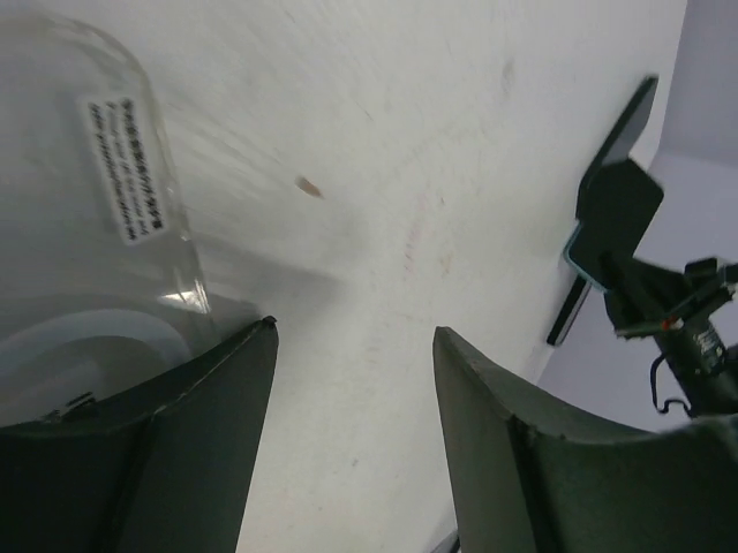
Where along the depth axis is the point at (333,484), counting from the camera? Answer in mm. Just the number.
256
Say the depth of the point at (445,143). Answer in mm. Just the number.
194
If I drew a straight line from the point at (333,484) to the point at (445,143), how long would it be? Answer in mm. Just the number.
192
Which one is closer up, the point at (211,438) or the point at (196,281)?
point at (211,438)
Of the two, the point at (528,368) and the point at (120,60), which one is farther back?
point at (528,368)
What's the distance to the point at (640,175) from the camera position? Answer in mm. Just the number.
484
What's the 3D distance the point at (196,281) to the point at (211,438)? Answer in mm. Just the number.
44
